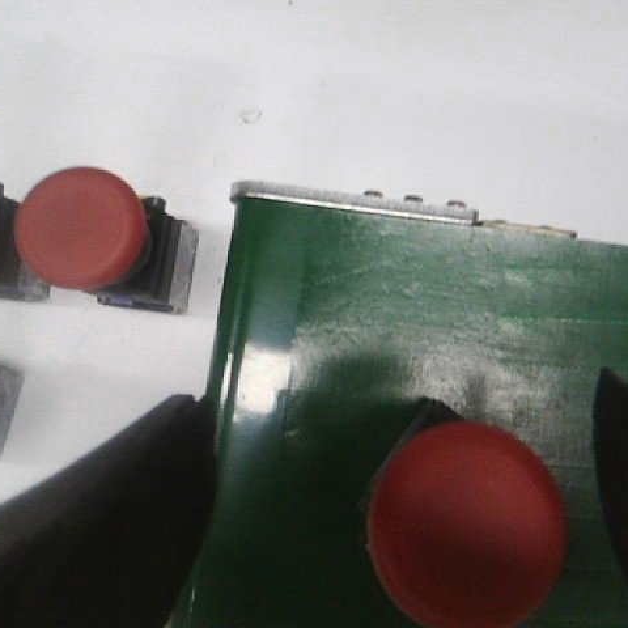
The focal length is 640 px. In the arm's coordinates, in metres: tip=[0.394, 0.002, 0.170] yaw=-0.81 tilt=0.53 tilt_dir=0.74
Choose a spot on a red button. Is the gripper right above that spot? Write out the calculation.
Red button: pixel (80, 223)
Where the gripper would land: (400, 470)
Gap right in the picture ≈ -0.097 m
Gap up in the picture ≈ 0.063 m
Picture right, in the arm's axes = (cos(yaw), sin(yaw)) = (cos(-0.81), sin(-0.81)) = (0.689, -0.724)
Picture up, in the arm's axes = (-sin(yaw), cos(yaw)) = (0.724, 0.689)
Move = gap right × picture right + gap up × picture up = -0.097 × (0.689, -0.724) + 0.063 × (0.724, 0.689) = (-0.021, 0.114) m
Target = tip + move = (0.394, 0.002) + (-0.021, 0.114) = (0.373, 0.116) m
Length of the move = √((-0.021)² + 0.114²) = 0.116 m
Lined up (within 0.02 m)? 0.116 ≥ 0.02, so no
